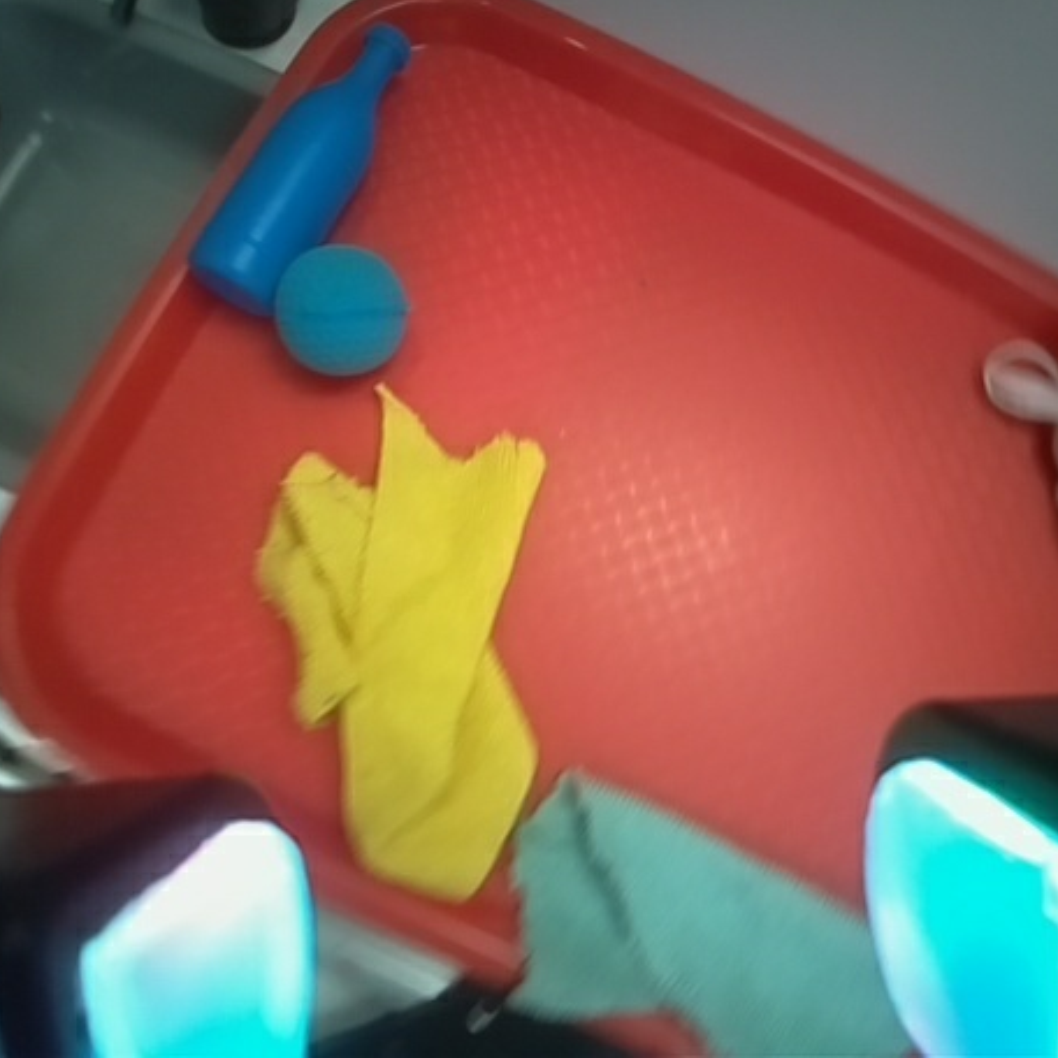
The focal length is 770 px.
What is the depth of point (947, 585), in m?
0.27
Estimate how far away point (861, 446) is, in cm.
27.1
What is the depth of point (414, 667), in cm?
22.7
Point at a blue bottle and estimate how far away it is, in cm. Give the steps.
Pixel: (286, 200)
Opposite edges: (267, 135), (352, 192)
Size in the image = √((352 - 267)² + (192 - 135)²) = 102 px
Real size ≈ 3.2 cm
Depth = focal length × real size / size in the image = 770 × 3.2 / 102 = 24.2 cm
